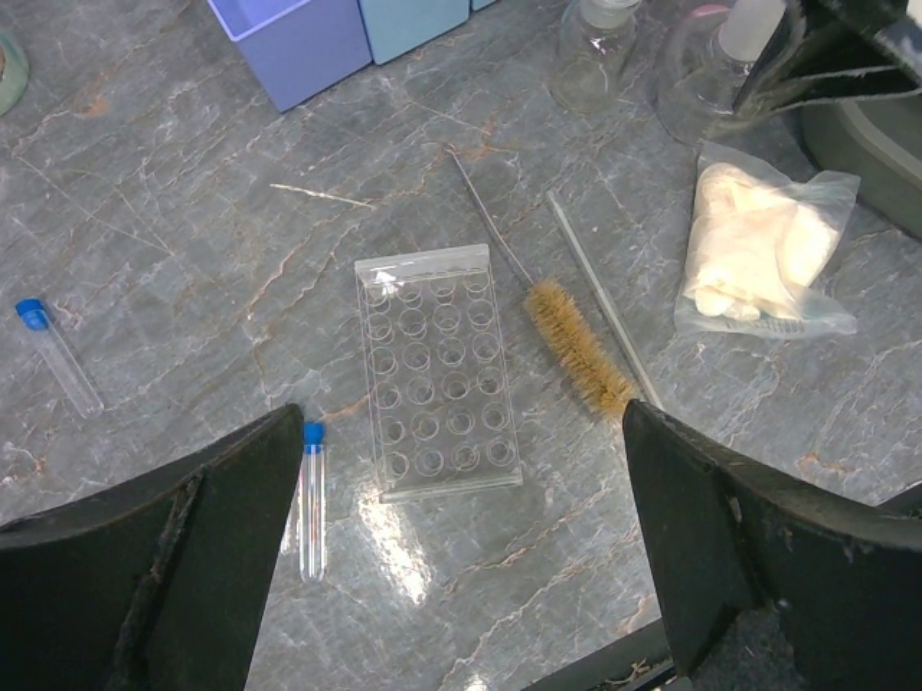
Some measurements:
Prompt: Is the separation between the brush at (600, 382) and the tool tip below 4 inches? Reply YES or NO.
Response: NO

